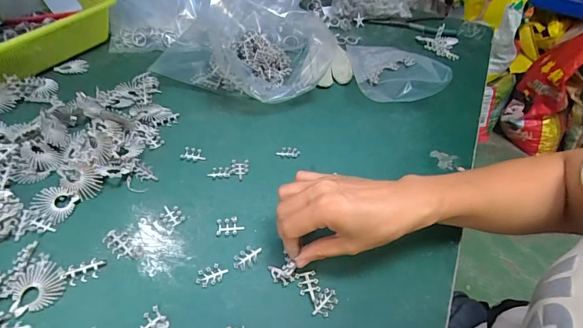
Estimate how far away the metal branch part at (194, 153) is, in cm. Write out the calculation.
Edges: (180, 155), (206, 159)
True size ~ 3.2 cm
Size in the image = sqrt((206 - 180)**2 + (159 - 155)**2) = 26 px
Focal length ~ 360 px
Depth = focal length * true size / size in the image = 360 * 3.2 / 26 = 44.3 cm
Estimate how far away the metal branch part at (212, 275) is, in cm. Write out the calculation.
Edges: (195, 282), (228, 269)
True size ~ 3.2 cm
Size in the image = sqrt((228 - 195)**2 + (282 - 269)**2) = 35 px
Depth = focal length * true size / size in the image = 360 * 3.2 / 35 = 32.9 cm
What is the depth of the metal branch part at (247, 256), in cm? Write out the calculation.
Edges: (234, 268), (260, 247)
True size ~ 3.2 cm
Size in the image = sqrt((260 - 234)**2 + (268 - 247)**2) = 33 px
Depth = focal length * true size / size in the image = 360 * 3.2 / 33 = 34.9 cm
